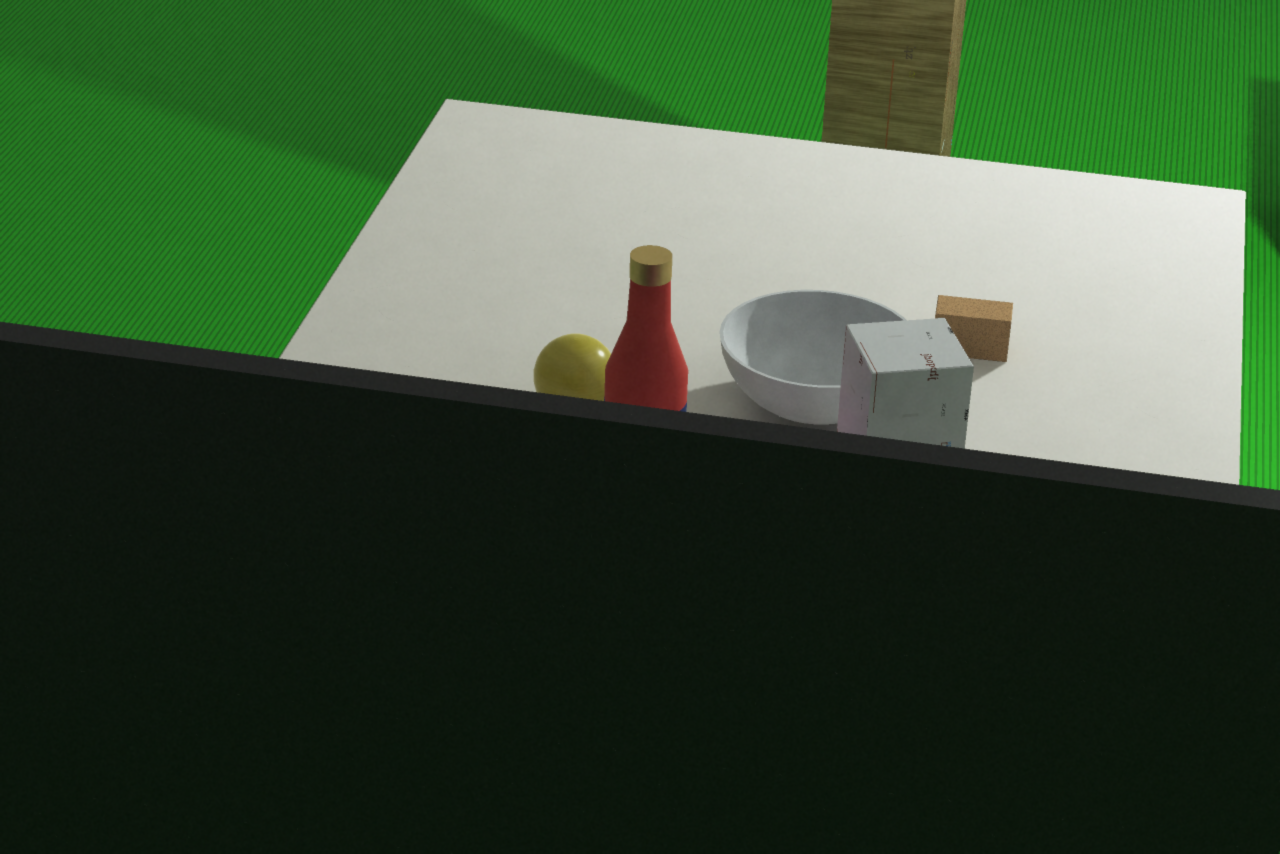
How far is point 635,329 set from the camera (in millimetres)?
1913

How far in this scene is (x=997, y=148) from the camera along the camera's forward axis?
424.6cm

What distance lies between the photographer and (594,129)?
2.616 m

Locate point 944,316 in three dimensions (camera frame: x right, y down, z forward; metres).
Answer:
(0.252, -0.091, 2.238)

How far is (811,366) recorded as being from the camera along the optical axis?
7.286 ft

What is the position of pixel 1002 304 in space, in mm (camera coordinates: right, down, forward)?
(302, -102, 2256)

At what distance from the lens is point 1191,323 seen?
7.612 ft

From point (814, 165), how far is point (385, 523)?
3.675 feet

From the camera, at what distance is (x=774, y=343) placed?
222.0cm

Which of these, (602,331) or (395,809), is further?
(602,331)

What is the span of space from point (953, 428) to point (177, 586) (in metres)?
0.558

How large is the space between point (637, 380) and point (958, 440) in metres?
0.234

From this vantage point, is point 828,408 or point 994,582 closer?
point 994,582

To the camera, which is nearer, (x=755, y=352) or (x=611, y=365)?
(x=611, y=365)

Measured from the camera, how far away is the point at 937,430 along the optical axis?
1843mm

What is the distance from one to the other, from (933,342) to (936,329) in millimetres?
19

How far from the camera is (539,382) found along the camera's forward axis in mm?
2125
